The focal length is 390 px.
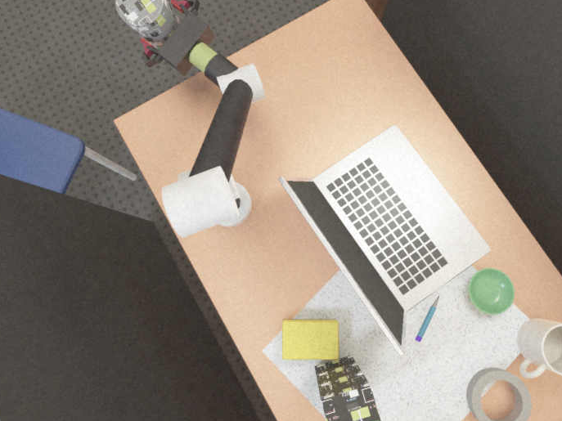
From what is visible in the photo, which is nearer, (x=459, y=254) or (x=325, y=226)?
(x=325, y=226)

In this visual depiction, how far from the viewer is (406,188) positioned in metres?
0.796

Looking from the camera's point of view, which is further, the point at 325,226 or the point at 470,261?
the point at 470,261

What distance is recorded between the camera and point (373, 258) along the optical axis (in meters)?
0.779

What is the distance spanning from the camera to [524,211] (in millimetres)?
1008

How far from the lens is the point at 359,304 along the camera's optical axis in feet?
2.555

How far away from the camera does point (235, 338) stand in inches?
30.69

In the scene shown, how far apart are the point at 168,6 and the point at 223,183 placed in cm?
45.7

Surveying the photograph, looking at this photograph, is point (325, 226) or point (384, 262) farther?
point (384, 262)

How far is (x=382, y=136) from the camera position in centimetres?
81.3

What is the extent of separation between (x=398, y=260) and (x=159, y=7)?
0.652m

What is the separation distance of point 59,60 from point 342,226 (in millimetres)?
1762

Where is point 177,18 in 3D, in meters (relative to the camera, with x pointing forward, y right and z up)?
(0.772, -0.207, 0.383)

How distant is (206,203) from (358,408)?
1.202ft

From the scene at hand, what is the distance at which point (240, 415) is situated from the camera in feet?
4.641

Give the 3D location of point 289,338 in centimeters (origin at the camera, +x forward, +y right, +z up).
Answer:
(74.5, 1.7, -24.1)

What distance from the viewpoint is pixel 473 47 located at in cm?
84.9

